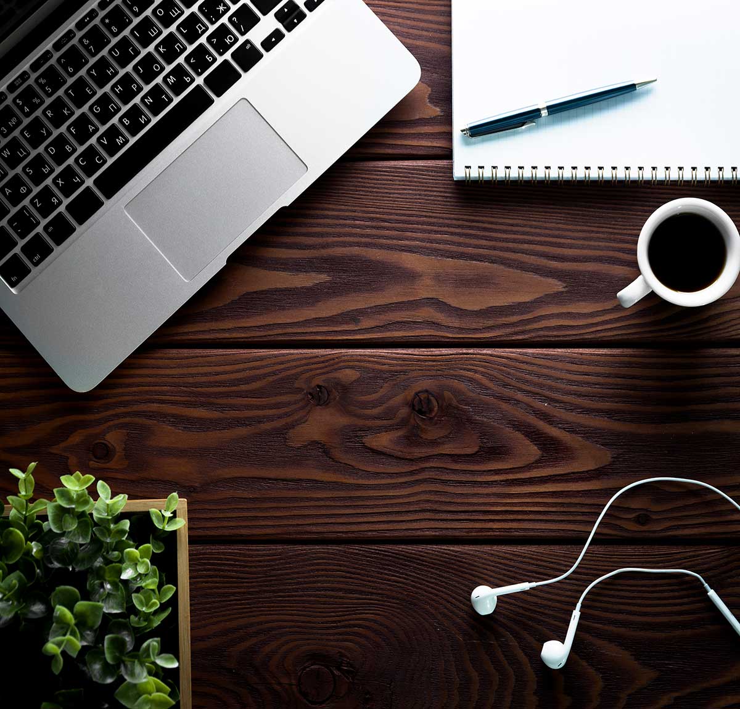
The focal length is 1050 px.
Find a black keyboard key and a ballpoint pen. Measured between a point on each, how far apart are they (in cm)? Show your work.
Black keyboard key: at (154, 140), depth: about 68.3 cm
Ballpoint pen: at (549, 108), depth: about 69.1 cm
Difference across the image: about 25.9 cm
Depth difference = 69.1 - 68.3 = 0.8 cm
Distance = sqrt(difference across the image^2 + depth difference^2) = sqrt(25.9^2 + 0.8^2) = 25.9 cm
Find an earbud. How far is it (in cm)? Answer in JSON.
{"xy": [492, 595], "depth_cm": 68.4}
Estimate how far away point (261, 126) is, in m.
0.69
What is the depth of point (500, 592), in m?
0.68
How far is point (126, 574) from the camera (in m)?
0.56
